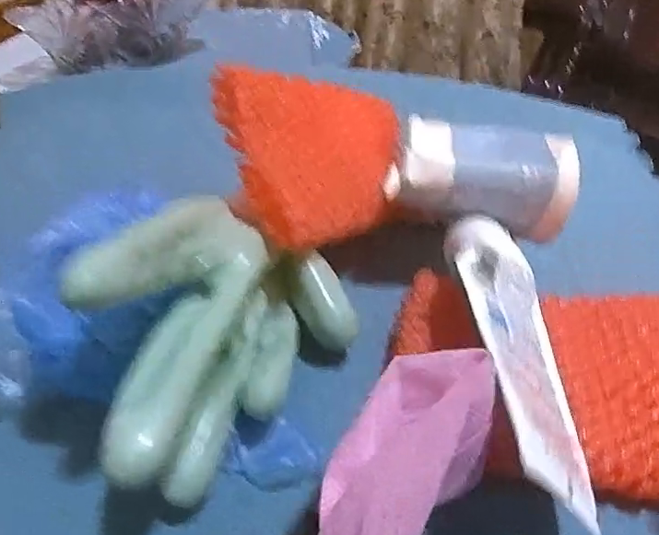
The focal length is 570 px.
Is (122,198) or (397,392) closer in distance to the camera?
(397,392)

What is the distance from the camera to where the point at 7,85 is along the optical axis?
589 millimetres

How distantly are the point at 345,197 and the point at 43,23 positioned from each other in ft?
1.72

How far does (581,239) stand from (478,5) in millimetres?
1989

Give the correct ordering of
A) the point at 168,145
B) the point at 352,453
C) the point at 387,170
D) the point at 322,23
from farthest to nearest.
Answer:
the point at 322,23 > the point at 168,145 > the point at 387,170 > the point at 352,453

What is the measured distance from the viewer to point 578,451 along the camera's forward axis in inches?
5.71

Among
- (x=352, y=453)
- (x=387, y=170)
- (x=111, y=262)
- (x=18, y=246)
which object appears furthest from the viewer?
(x=18, y=246)

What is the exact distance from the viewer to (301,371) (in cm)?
19.6

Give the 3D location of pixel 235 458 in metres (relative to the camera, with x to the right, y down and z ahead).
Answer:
(-0.028, 0.055, 0.159)

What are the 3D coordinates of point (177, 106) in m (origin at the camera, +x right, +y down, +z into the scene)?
(-0.123, -0.136, 0.443)

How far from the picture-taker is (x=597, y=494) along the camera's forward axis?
15.4 centimetres

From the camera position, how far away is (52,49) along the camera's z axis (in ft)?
1.86

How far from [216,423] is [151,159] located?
0.25 m

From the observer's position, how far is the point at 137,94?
0.47 meters

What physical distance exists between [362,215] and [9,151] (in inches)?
12.34

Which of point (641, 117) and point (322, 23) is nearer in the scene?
point (322, 23)

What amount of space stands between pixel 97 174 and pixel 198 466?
0.25m

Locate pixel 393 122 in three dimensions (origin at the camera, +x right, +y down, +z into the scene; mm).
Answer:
(30, -73, 274)

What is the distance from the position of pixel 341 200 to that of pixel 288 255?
34mm

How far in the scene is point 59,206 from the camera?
0.989ft

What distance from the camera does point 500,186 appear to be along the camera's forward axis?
0.22 m

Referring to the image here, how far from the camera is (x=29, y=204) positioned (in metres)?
0.31

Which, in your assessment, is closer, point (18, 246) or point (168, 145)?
point (18, 246)
